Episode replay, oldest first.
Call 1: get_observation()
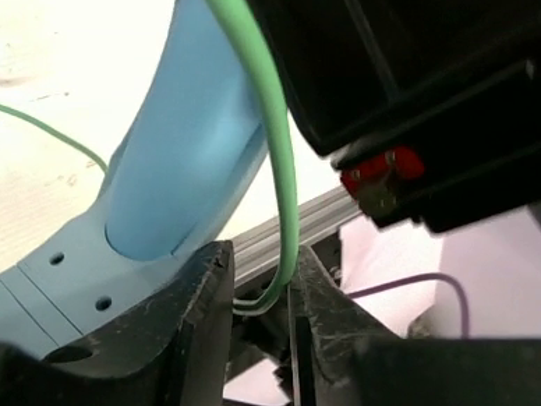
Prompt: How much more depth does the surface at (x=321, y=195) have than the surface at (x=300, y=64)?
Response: 39.1 cm

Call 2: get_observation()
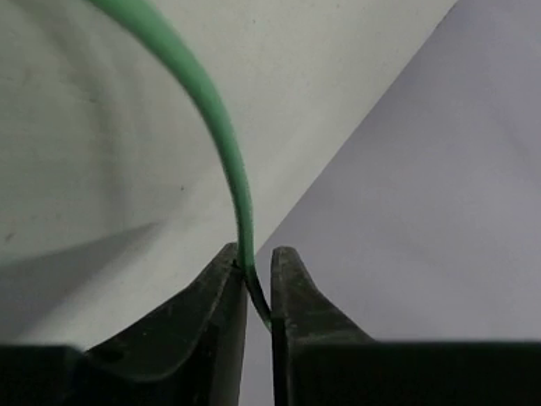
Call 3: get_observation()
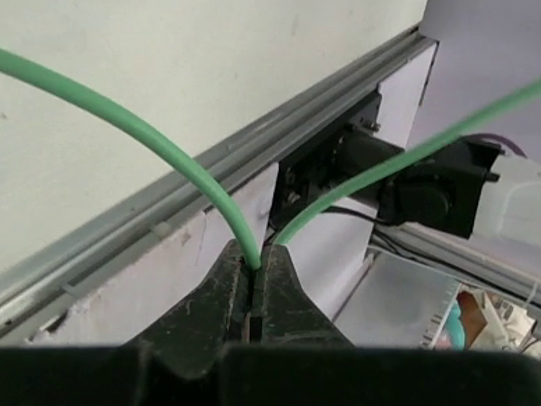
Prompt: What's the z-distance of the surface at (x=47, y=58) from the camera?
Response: 20.5 cm

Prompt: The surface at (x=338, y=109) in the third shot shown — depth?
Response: 49.3 cm

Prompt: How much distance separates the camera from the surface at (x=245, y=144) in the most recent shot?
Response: 38.5 cm

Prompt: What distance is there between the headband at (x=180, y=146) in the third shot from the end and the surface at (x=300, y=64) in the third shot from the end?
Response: 3.8 cm

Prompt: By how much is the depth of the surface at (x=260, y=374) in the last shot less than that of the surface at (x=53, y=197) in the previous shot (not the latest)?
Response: 4.7 cm

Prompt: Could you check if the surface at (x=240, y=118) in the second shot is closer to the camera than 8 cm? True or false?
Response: false

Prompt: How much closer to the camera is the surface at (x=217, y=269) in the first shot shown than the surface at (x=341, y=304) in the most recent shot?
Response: 75.8 cm

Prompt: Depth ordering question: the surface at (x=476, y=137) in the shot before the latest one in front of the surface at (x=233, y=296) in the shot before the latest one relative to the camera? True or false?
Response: false

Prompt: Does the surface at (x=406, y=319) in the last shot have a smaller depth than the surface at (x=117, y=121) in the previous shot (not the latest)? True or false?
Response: false

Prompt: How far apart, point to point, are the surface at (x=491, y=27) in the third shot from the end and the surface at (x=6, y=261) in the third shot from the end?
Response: 32.2 cm

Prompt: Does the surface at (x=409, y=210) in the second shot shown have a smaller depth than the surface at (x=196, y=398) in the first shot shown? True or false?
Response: false

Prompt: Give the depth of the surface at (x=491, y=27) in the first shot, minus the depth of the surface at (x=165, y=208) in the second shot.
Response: -5.0 cm

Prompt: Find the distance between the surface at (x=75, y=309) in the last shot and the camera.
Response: 28.2 cm

